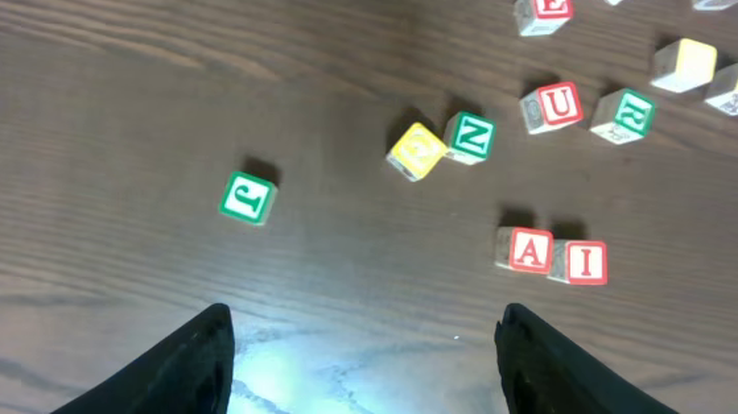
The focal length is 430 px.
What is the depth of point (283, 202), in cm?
32.5
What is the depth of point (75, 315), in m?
0.305
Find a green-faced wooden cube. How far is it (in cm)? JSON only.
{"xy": [248, 191], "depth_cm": 29.3}
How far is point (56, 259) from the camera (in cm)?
30.8
